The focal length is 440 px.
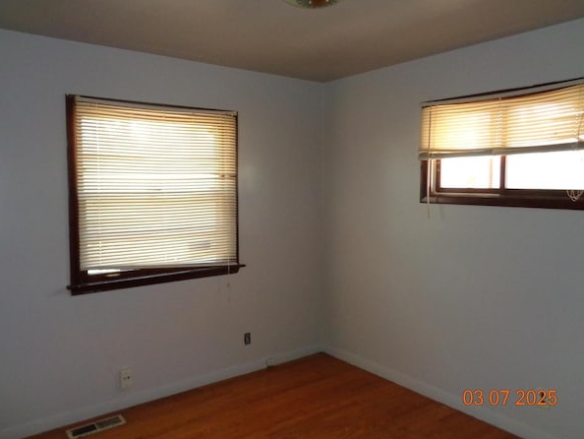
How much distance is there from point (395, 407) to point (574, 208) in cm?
178

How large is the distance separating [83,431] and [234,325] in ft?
4.24

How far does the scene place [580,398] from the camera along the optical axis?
256 cm

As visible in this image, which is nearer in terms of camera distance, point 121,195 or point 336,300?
point 121,195

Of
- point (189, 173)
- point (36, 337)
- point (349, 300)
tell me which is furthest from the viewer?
point (349, 300)

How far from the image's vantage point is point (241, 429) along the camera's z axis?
2.90 m

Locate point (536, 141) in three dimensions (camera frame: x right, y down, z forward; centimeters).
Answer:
(147, -47, 268)

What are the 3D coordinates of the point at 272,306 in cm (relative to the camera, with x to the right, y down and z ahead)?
(-17, 76, 389)

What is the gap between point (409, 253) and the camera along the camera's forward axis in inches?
136

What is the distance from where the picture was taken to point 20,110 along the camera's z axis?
8.73ft

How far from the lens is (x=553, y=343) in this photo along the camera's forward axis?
8.75 ft

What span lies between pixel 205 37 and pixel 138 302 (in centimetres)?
187

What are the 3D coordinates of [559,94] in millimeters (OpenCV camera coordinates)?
(1554, -728, 2580)

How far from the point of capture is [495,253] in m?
2.92

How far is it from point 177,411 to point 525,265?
251 centimetres

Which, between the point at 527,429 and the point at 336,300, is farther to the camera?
the point at 336,300

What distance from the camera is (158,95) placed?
317 cm

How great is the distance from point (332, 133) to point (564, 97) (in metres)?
1.91

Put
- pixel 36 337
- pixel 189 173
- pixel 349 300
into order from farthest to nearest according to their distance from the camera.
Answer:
pixel 349 300 → pixel 189 173 → pixel 36 337

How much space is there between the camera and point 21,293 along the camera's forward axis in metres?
2.72

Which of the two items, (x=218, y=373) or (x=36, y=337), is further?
(x=218, y=373)

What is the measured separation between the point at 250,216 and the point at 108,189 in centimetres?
116

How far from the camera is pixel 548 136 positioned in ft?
8.64
